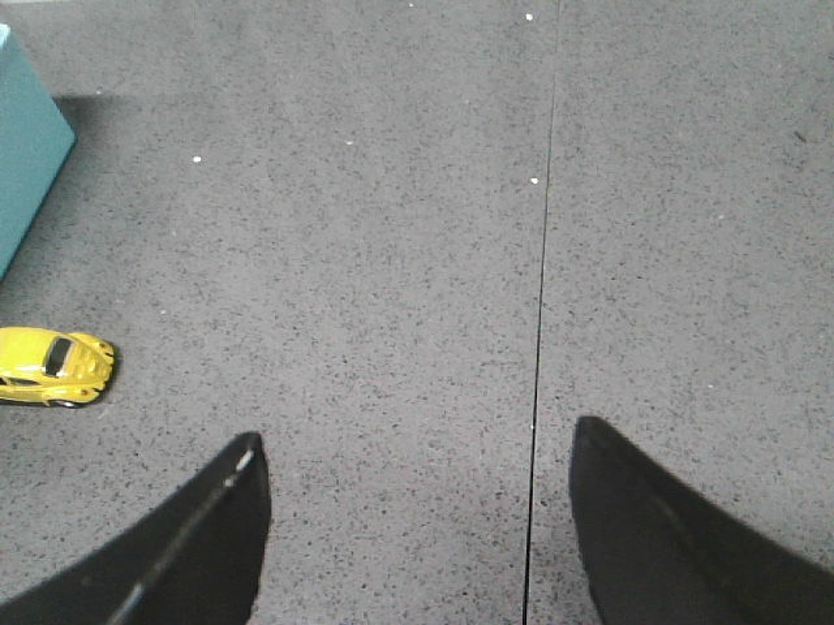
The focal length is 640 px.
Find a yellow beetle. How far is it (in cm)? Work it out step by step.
Position in the image: (50, 367)
Endpoints: (50, 404), (58, 332)
Size in pixels = √((58 - 50)² + (404 - 332)²) = 72 px
True size ≈ 4.4 cm
Depth = focal length × true size / size in pixels = 640 × 4.4 / 72 = 39.1 cm
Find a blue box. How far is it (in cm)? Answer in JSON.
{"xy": [35, 136], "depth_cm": 49.5}
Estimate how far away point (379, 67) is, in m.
0.546
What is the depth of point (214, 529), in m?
0.086
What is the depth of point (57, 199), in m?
0.514
